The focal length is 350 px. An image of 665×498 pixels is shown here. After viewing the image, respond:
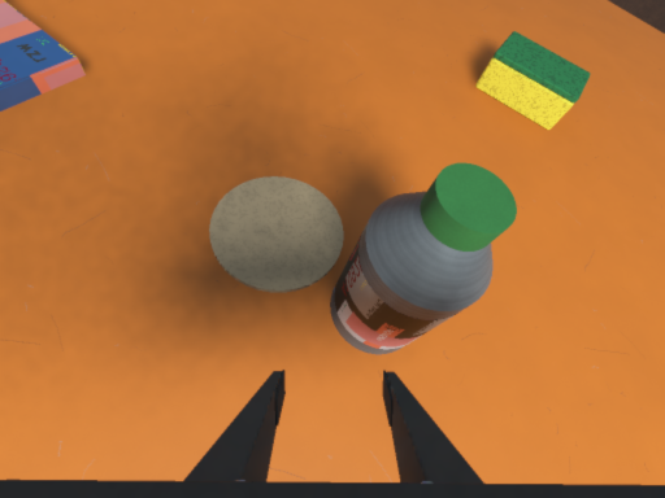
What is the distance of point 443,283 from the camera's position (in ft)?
0.431

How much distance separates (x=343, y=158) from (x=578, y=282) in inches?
8.12

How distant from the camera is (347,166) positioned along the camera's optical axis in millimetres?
278

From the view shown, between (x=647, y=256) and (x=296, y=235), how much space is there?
298 mm

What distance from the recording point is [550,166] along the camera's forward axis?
32.5cm

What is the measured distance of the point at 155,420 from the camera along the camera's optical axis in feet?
0.568

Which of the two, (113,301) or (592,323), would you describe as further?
(592,323)

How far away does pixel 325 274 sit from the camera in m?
0.225

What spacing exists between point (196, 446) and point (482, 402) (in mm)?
162

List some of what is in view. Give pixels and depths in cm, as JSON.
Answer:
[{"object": "bottle", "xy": [421, 260], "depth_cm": 13.0}, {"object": "coaster", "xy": [276, 234], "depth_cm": 23.2}, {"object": "sponge", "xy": [533, 81], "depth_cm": 32.9}]

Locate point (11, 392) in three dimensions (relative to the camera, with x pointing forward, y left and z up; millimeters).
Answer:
(168, 156, -70)

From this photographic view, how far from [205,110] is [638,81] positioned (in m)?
0.526

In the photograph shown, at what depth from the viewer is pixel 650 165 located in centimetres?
35.7

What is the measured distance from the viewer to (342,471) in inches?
7.00

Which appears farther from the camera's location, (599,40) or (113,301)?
(599,40)

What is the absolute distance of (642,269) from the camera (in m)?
0.285

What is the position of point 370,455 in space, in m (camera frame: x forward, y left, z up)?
(0.184, -0.020, -0.110)

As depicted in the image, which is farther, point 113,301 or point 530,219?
point 530,219
